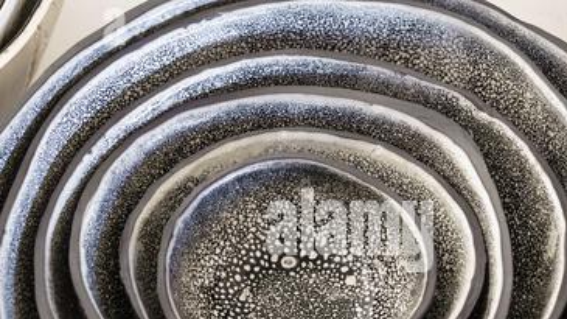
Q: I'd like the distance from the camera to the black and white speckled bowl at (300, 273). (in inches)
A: Approximately 29.9 inches.
